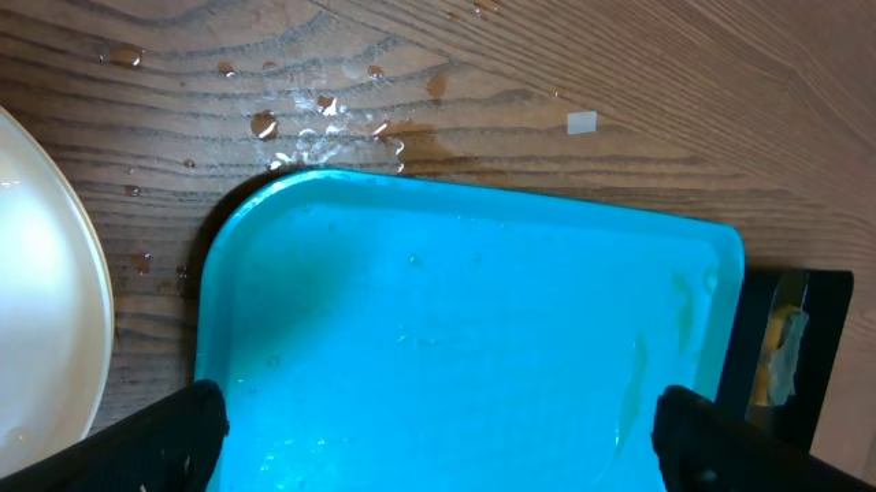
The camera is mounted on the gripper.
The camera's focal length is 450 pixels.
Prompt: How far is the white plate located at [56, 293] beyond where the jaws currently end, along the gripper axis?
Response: 0.050m

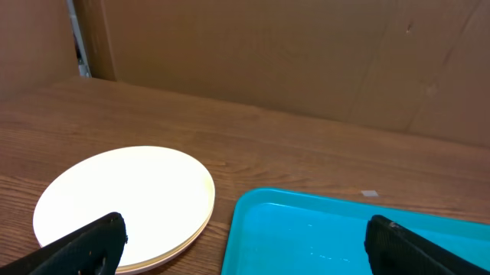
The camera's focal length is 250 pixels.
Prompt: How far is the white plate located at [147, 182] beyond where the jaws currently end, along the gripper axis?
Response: 0.203m

